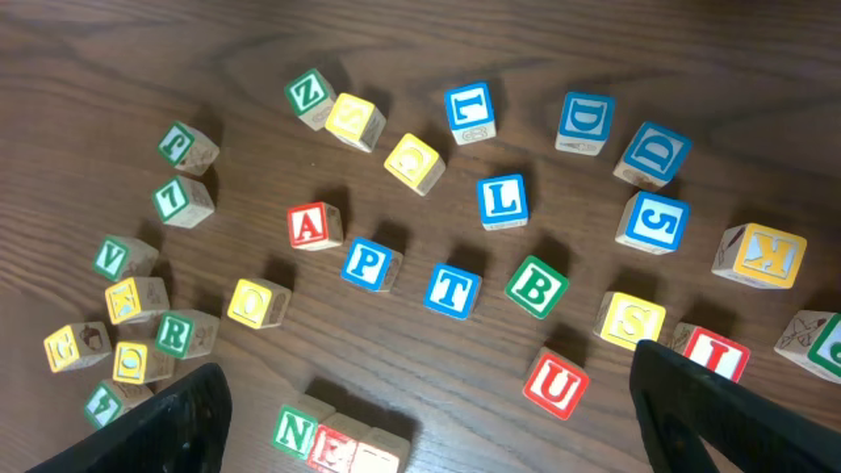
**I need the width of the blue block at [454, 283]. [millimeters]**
Just about 31mm.

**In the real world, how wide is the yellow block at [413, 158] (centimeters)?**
I'd estimate 2.9cm.

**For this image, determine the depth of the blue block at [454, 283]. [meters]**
I'd estimate 0.279m.

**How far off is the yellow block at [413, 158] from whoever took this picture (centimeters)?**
The depth is 29.7cm.

